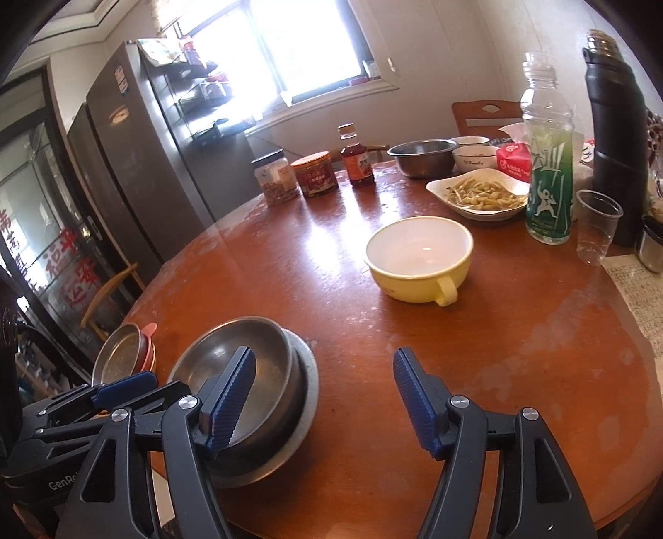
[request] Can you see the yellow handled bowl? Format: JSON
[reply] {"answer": true}
